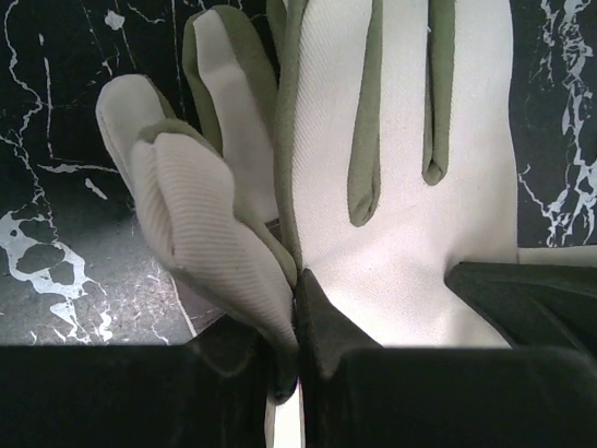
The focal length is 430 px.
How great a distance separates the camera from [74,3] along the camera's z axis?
15.1 cm

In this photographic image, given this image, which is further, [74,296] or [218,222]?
[74,296]

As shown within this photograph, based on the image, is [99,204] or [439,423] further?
[99,204]

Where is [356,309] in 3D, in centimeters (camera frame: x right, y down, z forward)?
(2.2, 3.3, 16.6)

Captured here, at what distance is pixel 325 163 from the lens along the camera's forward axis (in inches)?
5.17

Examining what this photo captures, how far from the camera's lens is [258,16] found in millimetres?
177

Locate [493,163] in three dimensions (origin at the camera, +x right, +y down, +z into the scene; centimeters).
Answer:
(7.7, -2.4, 17.0)

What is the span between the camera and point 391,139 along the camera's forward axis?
0.146 metres

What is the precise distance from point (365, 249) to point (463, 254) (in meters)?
0.050

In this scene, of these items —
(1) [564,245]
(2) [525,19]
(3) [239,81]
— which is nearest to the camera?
(3) [239,81]

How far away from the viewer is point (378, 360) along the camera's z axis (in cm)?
3.4

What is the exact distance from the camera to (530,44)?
242 millimetres

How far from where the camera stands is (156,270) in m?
0.190

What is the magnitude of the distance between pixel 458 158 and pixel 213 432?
14.8 centimetres

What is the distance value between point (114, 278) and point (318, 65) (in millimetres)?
127

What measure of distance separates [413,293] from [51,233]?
0.148 m

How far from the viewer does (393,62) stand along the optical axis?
13.9 centimetres

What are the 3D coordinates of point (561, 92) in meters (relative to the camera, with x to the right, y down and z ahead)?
(0.161, -0.080, 0.262)

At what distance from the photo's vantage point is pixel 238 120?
0.148m

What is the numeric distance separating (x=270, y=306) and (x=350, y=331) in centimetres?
1.8

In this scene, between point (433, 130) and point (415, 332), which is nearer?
point (433, 130)

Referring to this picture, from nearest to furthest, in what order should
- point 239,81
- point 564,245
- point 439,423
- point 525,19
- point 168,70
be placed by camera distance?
point 439,423, point 239,81, point 168,70, point 525,19, point 564,245

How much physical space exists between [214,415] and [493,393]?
2.7 centimetres
